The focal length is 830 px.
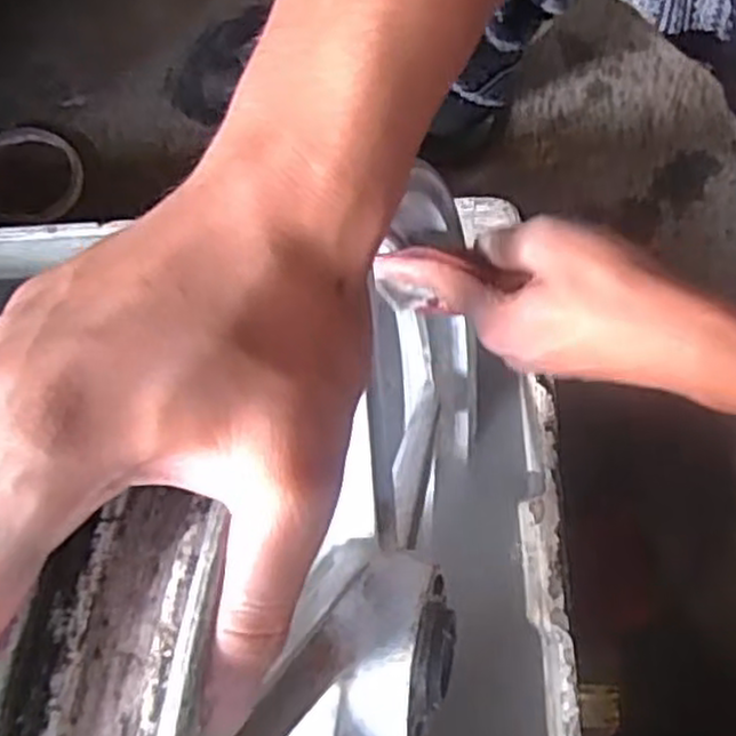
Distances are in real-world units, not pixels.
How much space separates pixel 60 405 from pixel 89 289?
0.100 feet

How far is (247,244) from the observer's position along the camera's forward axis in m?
0.19

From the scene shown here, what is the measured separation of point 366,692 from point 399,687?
0.01 meters

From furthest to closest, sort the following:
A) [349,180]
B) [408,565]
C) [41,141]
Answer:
[41,141]
[408,565]
[349,180]

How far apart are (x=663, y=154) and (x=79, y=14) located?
51.2 centimetres

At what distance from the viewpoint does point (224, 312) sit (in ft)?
0.60

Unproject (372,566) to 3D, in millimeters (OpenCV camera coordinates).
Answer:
(2, 88, 371)

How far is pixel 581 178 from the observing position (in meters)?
0.66

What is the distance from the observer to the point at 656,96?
0.67m

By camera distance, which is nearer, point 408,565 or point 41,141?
point 408,565

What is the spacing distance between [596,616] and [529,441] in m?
0.16

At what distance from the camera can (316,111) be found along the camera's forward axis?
0.18m

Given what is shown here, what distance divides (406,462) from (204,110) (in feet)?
1.21

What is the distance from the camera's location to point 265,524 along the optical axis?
0.18 metres

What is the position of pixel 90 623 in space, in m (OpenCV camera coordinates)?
(-0.067, 0.062, 0.205)

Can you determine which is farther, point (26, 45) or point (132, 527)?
point (26, 45)

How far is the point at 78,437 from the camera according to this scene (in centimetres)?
17.6

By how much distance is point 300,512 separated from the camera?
0.18 m

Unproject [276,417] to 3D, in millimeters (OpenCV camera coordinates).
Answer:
(-20, 11, 184)

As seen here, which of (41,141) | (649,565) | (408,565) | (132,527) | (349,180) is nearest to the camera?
(349,180)

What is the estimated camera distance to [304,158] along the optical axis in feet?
0.61

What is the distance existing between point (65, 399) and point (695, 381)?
252 mm

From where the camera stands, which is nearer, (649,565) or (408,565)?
(408,565)
